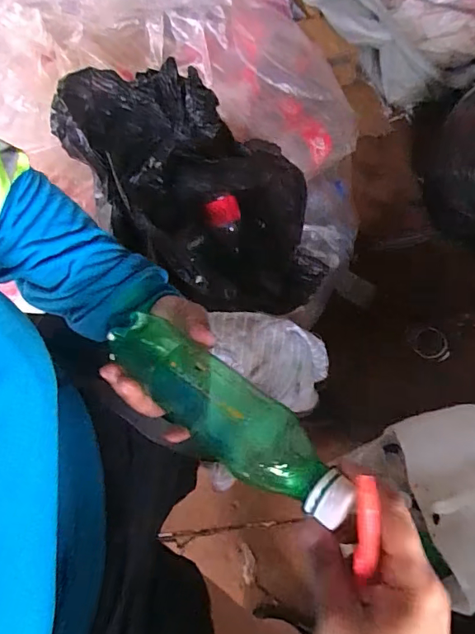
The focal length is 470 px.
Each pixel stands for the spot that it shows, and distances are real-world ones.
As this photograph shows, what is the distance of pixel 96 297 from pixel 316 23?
96.4cm

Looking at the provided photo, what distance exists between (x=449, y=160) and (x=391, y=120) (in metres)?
0.327

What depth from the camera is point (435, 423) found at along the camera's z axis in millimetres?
637

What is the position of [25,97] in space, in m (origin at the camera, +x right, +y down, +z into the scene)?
(-0.345, -0.357, 0.760)

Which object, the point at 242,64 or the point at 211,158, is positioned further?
the point at 242,64

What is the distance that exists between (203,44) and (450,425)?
75.4cm

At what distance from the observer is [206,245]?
89.9 centimetres

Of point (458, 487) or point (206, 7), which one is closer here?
point (458, 487)

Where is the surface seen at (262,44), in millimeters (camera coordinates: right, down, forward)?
(46, -499, 855)

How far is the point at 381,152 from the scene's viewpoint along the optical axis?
1.209 metres

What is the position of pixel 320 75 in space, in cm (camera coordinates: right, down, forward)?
(16.0, -46.7, 90.2)

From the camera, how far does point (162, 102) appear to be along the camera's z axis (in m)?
0.721

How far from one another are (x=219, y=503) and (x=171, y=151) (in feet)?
2.167

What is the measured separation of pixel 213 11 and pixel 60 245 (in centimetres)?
63.8

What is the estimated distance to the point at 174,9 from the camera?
824mm

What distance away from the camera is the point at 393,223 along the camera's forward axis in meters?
1.159

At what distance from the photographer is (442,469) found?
621 mm

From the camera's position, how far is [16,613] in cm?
23.7

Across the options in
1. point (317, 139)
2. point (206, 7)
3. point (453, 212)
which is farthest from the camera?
point (453, 212)

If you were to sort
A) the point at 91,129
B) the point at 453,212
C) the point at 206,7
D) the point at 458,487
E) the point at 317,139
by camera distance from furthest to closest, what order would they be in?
the point at 453,212
the point at 317,139
the point at 206,7
the point at 91,129
the point at 458,487

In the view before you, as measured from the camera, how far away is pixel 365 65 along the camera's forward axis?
4.064 feet

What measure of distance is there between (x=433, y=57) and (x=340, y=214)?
54.0cm

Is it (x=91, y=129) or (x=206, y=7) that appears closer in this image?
(x=91, y=129)
